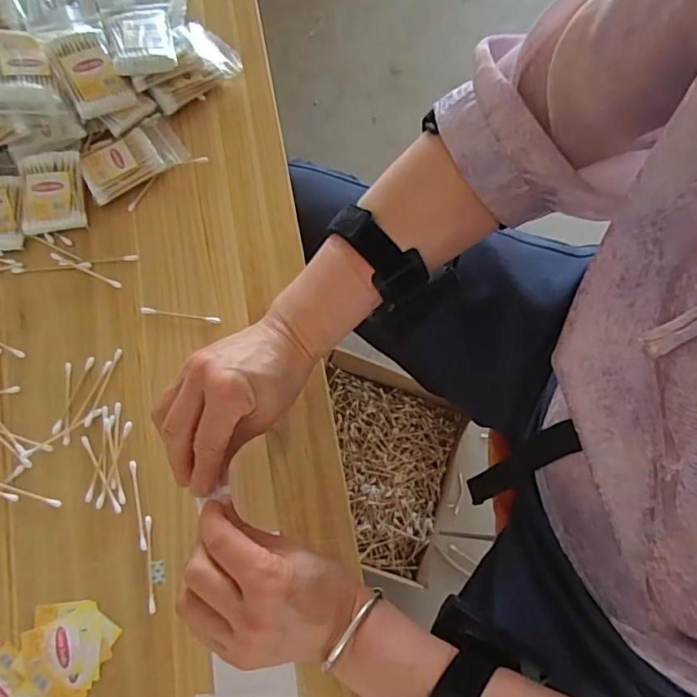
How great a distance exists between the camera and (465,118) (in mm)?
324

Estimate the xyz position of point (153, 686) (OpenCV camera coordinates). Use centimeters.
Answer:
(-14.7, 25.5, 37.7)

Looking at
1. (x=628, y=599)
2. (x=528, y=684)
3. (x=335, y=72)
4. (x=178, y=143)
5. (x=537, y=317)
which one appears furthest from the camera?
(x=335, y=72)

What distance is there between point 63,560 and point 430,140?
16.14 inches

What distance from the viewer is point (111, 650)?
1.253 ft

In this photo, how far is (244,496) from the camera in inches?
16.66

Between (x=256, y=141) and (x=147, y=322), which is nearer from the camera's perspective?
(x=147, y=322)

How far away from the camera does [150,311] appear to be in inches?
18.32

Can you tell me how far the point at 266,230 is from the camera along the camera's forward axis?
504 mm

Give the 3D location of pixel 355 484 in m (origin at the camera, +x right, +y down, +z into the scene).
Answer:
(0.010, 0.230, 0.881)

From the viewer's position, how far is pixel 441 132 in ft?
1.090

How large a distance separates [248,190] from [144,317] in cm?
16.0

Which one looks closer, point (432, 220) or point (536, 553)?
point (432, 220)

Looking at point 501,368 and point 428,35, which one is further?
point 428,35

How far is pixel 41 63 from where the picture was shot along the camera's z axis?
470mm

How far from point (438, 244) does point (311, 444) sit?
19.9 cm

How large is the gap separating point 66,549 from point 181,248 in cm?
27.7

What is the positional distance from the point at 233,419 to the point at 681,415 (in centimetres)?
23.5

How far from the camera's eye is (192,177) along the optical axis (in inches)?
19.94

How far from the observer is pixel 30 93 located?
1.519ft

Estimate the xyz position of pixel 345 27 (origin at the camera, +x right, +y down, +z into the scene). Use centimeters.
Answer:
(-1.0, -70.3, 119.2)

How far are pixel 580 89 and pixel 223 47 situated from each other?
39.6 cm

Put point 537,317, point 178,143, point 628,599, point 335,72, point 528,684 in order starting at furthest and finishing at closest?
point 335,72 > point 178,143 > point 537,317 > point 628,599 > point 528,684
